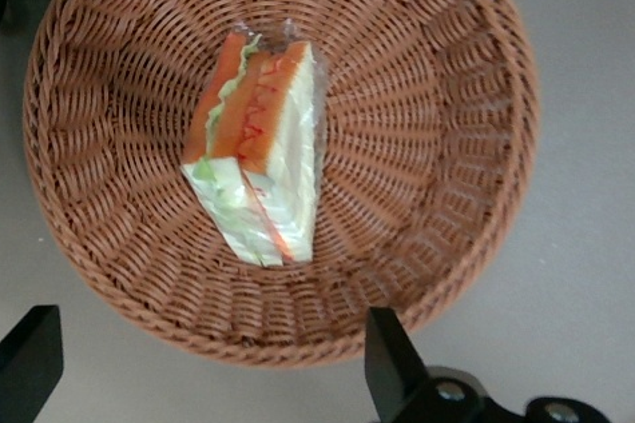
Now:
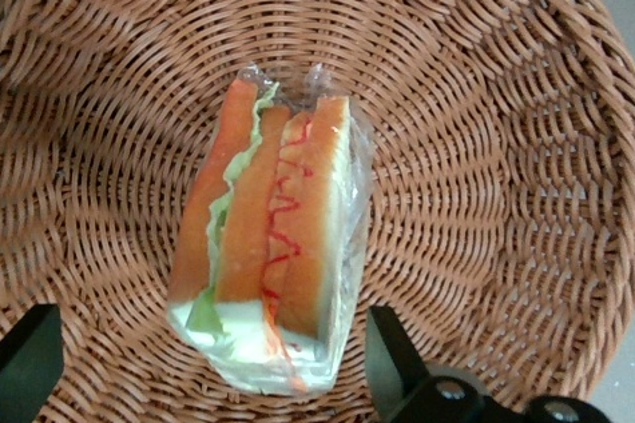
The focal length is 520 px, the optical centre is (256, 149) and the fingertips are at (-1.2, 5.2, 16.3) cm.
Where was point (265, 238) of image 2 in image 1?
[242, 128]
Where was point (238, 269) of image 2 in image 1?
[223, 144]
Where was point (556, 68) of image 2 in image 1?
[463, 14]
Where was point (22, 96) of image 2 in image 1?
[82, 52]
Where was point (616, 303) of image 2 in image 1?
[511, 184]
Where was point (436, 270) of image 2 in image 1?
[388, 170]
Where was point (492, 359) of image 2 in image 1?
[432, 235]
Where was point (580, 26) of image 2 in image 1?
out of view
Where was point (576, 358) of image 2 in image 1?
[484, 225]
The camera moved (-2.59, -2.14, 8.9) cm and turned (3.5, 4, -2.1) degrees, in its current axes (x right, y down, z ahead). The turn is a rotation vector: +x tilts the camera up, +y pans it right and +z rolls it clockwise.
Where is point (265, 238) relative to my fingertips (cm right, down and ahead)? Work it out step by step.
Match in image 1: (242, 128)
Lens distortion: small
Corrected for the turn = (242, 128) rotated by (-3.5, -4, 2.1) degrees = (206, 159)
Parallax in y = 159 − 238 = -79 px
Pixels from centre = 159 − 149 = 10 px
Depth = (focal length × move down − pixels from centre × move ahead) / parallax = (520 × (-2.14) − 10 × 8.9) / (-79) = (-1112.8 − 89) / (-79) = -1201.8 / (-79) = 15.2 cm
Right of the camera = (x − centre x) × depth / focal length = (265 − 256) × 15.2 / 520 = 0.3 cm
Down from the camera = (y − centre y) × depth / focal length = (238 − 149) × 15.2 / 520 = 2.6 cm
From the fingertips = (right, down, depth) − fingertips = (0.3, 2.6, 15.2) − (-1.2, 5.2, 16.3) = (1.5, -2.6, -1.1) cm
Would closing now pinch that exact spot? no
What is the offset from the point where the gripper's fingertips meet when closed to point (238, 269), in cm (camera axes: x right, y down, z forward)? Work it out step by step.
Match in image 1: (223, 144)
Lens distortion: small
Corrected for the turn = (223, 144) rotated by (-3.5, -4, 2.1) degrees = (186, 174)
Parallax in y = 174 − 269 = -95 px
Pixels from centre = 174 − 149 = 25 px
Depth = (focal length × move down − pixels from centre × move ahead) / parallax = (520 × (-2.14) − 25 × 8.9) / (-95) = (-1112.8 − 222.5) / (-95) = -1335.3 / (-95) = 14.1 cm
Right of the camera = (x − centre x) × depth / focal length = (238 − 256) × 14.1 / 520 = -0.5 cm
Down from the camera = (y − centre y) × depth / focal length = (269 − 149) × 14.1 / 520 = 3.3 cm
From the fingertips = (right, down, depth) − fingertips = (-0.5, 3.3, 14.1) − (-1.2, 5.2, 16.3) = (0.7, -1.9, -2.2) cm
Would closing now pinch that exact spot? no
